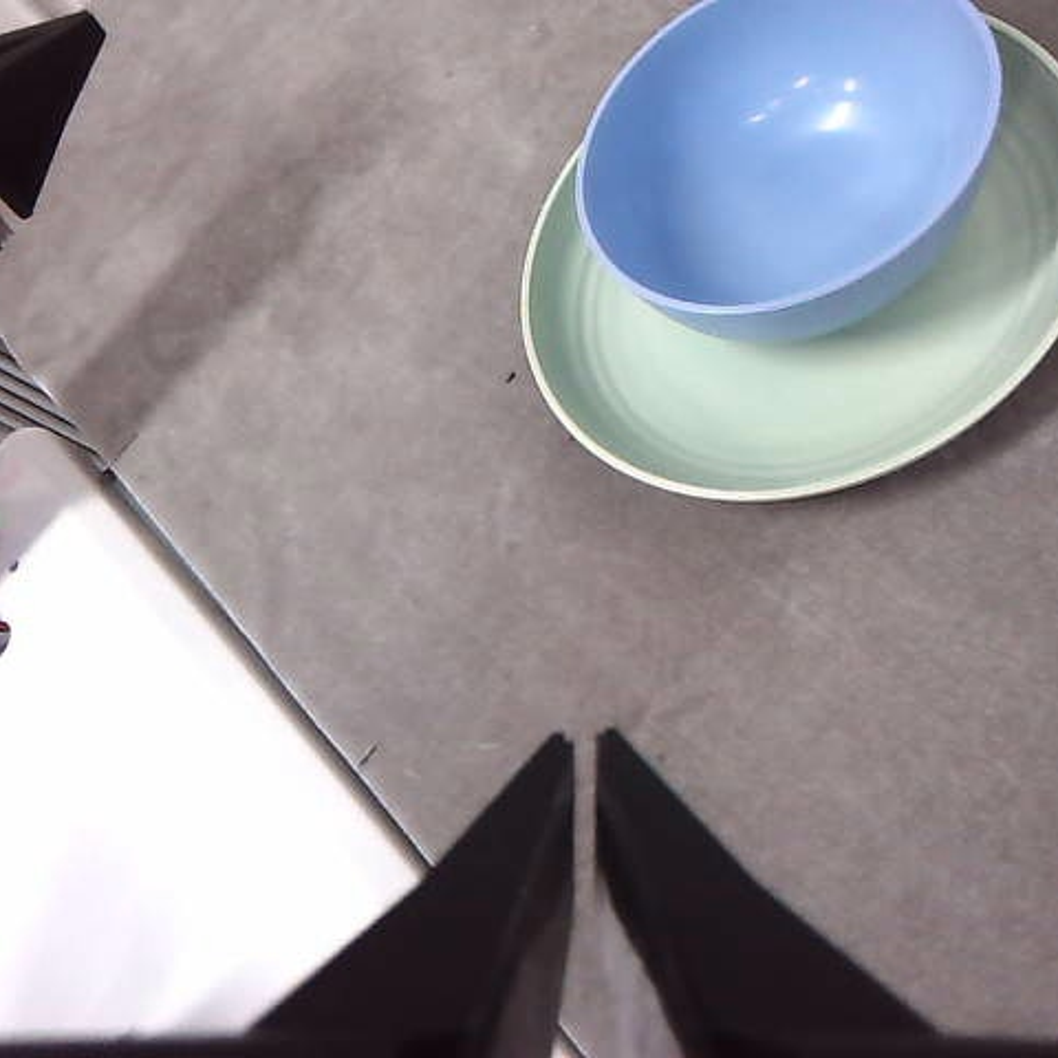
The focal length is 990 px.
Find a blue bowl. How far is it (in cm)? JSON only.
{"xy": [785, 153], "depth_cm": 37.1}
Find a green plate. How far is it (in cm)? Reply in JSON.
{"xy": [697, 413], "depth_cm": 36.0}
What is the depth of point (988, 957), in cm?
26.6
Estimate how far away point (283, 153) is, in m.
0.517
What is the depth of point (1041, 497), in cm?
30.1
